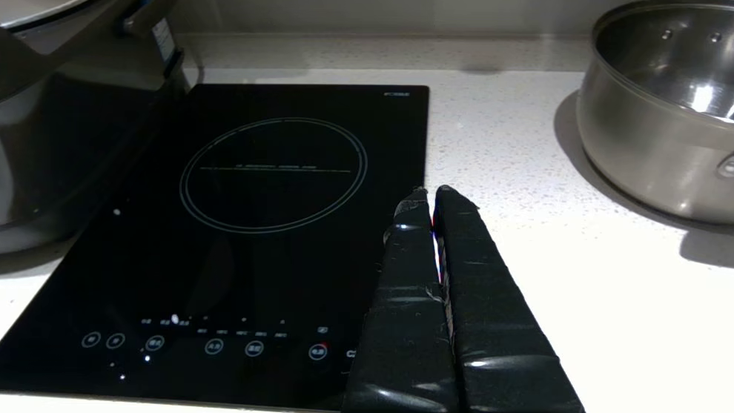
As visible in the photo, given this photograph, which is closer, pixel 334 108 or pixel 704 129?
pixel 704 129

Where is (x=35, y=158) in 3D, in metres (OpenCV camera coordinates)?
(-0.258, -0.037, 0.387)

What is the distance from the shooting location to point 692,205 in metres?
0.394

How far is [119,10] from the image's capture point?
45.7 centimetres

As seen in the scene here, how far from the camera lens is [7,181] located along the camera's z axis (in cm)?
37.7

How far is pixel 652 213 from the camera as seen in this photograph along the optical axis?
1.406 feet

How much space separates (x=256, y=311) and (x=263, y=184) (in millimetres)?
154

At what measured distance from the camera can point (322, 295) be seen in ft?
1.257

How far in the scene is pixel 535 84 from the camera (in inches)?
23.82

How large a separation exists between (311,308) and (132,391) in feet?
0.444

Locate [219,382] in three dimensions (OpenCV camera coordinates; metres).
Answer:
(-0.104, 0.125, 0.335)

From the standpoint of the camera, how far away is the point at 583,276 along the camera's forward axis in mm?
383

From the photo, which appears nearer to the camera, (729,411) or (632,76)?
(729,411)

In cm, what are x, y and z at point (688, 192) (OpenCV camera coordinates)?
(27.6, -1.2, 39.0)

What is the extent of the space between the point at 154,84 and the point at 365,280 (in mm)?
322

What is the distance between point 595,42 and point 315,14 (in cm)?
36.2

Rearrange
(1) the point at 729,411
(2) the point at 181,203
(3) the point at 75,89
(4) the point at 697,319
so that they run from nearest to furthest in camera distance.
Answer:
(1) the point at 729,411 → (4) the point at 697,319 → (3) the point at 75,89 → (2) the point at 181,203

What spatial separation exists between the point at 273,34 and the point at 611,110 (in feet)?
1.482

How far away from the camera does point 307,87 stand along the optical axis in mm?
623

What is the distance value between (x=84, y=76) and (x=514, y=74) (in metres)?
0.482

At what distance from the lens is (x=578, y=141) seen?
0.510 m

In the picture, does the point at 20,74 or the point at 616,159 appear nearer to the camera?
the point at 20,74

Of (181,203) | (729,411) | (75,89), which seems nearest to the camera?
(729,411)
